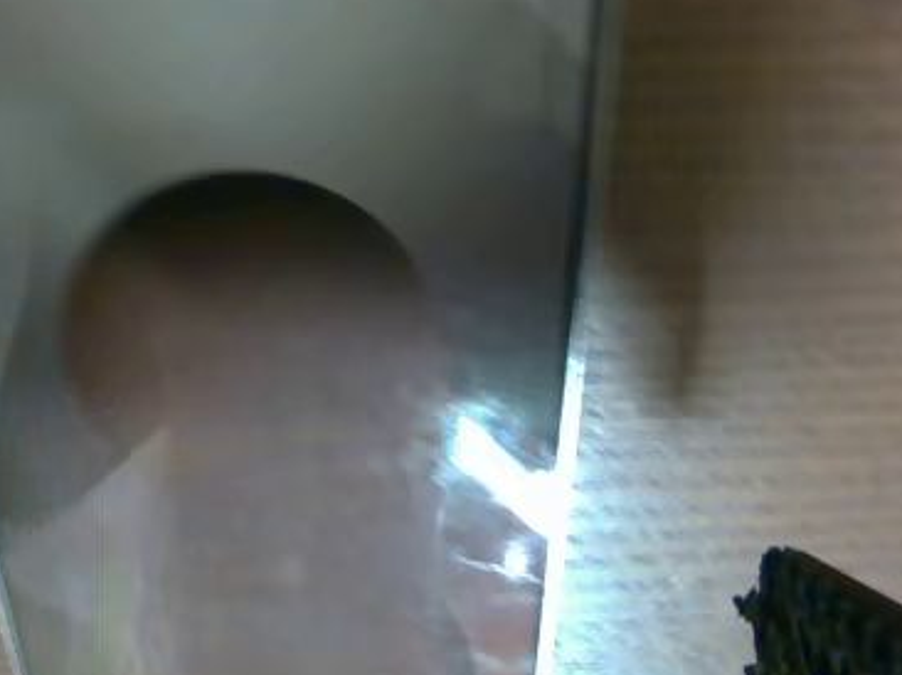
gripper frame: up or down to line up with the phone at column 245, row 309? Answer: Up.
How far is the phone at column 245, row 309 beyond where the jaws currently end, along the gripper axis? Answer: 2.0cm.
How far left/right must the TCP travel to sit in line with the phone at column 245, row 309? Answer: 1.5cm left.
